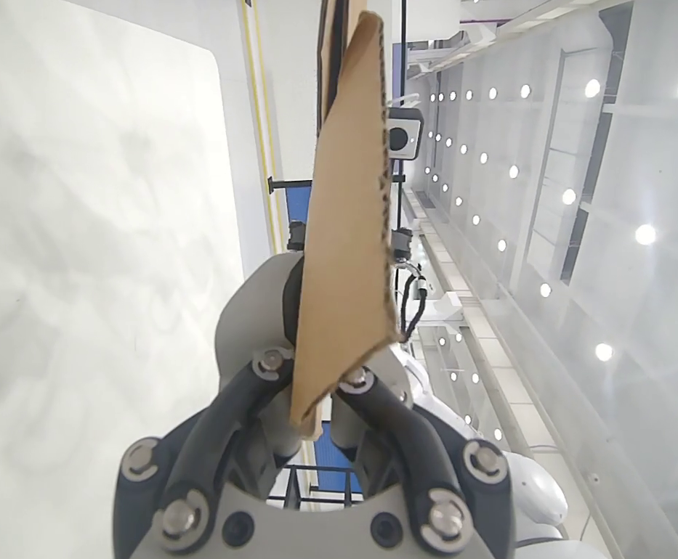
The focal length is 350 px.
If you measured from the camera, how much farther would the surface at (504, 286) be than the surface at (56, 467), in m? No need to be exact. Number only. -> 6.1
depth from camera for the surface at (630, 535)
(in m) No need to be exact. Number only. -> 3.9
Compute the depth of the surface at (472, 225) in camera coordinates. (in m) No need to be exact. Number only. -> 7.1
